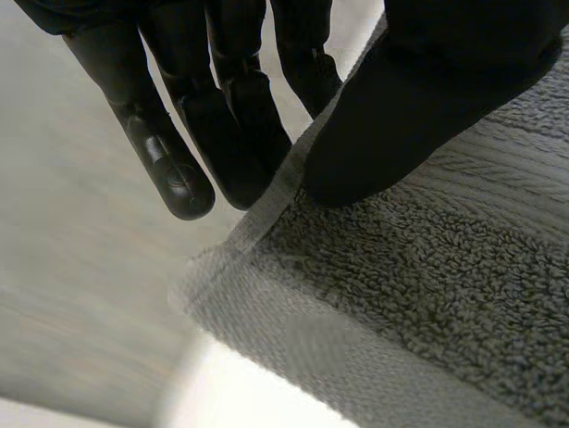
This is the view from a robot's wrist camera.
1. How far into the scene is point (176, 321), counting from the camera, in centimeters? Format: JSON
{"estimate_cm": 54.1}
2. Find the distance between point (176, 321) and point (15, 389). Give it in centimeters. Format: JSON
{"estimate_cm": 20.9}
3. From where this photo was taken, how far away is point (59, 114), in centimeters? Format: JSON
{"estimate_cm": 46.9}
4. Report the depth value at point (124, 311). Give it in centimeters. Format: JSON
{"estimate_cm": 51.0}
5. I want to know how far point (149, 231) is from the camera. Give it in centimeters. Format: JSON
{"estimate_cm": 52.0}
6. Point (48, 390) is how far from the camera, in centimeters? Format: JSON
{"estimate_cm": 47.7}
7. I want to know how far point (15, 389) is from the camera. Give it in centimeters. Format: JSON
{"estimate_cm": 46.2}
